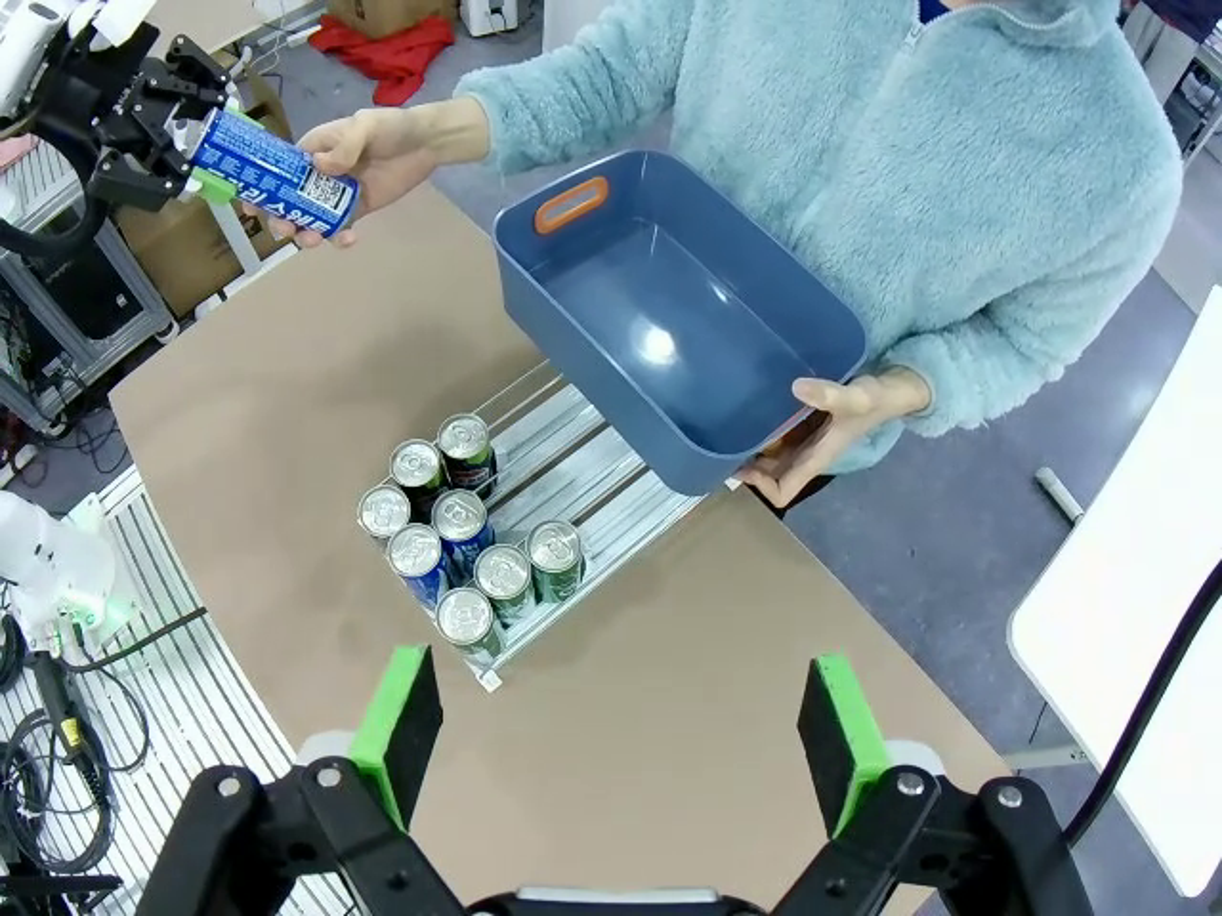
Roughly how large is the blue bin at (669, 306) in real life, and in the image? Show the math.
Real span ≈ 29.7 cm
Edge pixels: (556, 181), (785, 426)
Span in pixels = √((785 − 556)² + (426 − 181)²) = 335 px
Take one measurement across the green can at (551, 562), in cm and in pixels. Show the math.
Real span ≈ 4.7 cm
Edge pixels: (532, 566), (582, 556)
Span in pixels = √((582 − 532)² + (566 − 556)²) = 51 px
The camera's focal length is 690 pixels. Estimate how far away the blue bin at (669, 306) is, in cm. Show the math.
Depth = focal length × real span / span in pixels = 690 × 29.7 / 335 = 61.2 cm
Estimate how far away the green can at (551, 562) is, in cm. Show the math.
Depth = focal length × real span / span in pixels = 690 × 4.7 / 51 = 63.6 cm
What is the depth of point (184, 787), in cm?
73.5
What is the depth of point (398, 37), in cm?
242.3
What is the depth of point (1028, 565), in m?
1.75
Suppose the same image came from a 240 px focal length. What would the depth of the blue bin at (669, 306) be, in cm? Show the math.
Depth = focal length × real span / span in pixels = 240 × 29.7 / 335 = 21.3 cm
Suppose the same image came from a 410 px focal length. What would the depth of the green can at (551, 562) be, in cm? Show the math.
Depth = focal length × real span / span in pixels = 410 × 4.7 / 51 = 37.8 cm
